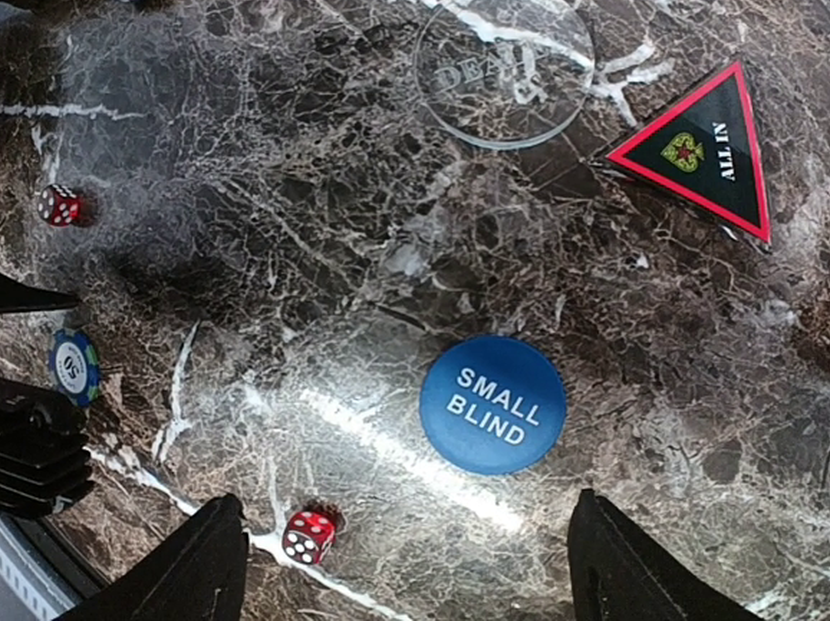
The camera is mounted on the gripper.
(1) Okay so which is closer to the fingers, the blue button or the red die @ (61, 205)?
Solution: blue button
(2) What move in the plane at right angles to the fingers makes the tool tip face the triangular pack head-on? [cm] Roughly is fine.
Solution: right by 9, up by 7
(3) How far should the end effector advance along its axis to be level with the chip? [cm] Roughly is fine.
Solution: 10
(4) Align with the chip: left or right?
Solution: left
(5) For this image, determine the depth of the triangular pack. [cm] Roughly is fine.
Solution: 13
